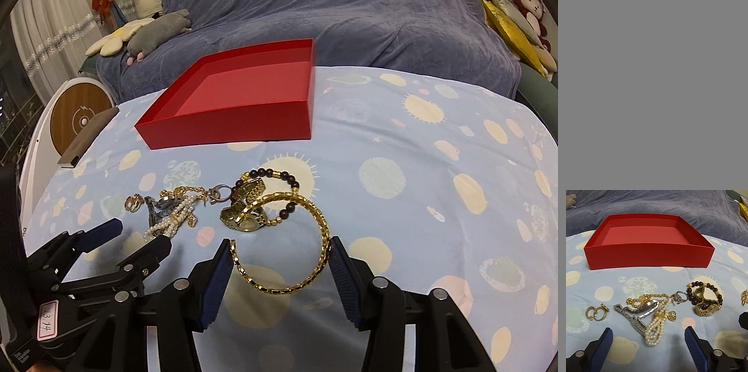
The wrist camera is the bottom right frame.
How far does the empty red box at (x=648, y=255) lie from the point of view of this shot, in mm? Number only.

208

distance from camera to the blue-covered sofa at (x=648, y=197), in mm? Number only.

916

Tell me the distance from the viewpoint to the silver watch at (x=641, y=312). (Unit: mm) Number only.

152

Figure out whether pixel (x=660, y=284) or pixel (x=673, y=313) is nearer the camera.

pixel (x=673, y=313)

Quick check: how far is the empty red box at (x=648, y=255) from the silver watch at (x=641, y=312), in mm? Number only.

102

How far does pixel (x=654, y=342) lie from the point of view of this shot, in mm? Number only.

118

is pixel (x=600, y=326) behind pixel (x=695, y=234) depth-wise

No.

